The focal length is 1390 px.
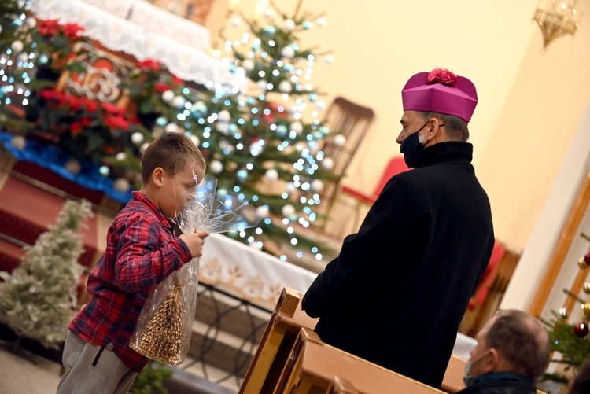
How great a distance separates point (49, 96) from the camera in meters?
12.3

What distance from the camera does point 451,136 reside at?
4295 millimetres

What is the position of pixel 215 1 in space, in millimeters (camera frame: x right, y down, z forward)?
(-939, -2295, 16379)

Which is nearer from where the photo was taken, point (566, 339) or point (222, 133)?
point (566, 339)

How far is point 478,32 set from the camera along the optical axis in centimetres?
1906

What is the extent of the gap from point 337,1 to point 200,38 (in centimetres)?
441

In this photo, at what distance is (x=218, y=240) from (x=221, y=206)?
4582mm

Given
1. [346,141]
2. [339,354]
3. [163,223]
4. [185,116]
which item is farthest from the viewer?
[346,141]

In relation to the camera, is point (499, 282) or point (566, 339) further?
point (499, 282)

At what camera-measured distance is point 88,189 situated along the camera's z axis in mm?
12773

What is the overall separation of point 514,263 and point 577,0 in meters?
3.87

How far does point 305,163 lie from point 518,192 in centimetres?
429

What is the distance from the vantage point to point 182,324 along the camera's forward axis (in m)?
4.39

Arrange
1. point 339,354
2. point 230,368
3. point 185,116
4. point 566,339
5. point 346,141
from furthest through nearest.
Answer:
point 346,141 > point 185,116 > point 230,368 > point 566,339 > point 339,354

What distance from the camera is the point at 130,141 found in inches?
497

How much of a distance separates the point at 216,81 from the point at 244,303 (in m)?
4.26

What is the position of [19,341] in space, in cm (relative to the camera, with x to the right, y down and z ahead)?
(-160, 84, 808)

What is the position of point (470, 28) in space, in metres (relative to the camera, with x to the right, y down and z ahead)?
(2.41, -2.31, 19.08)

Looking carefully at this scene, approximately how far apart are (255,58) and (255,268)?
4125mm

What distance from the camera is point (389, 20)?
19.0 metres

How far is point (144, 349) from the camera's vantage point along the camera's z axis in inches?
164

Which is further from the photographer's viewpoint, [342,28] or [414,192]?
[342,28]

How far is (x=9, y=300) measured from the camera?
784 centimetres
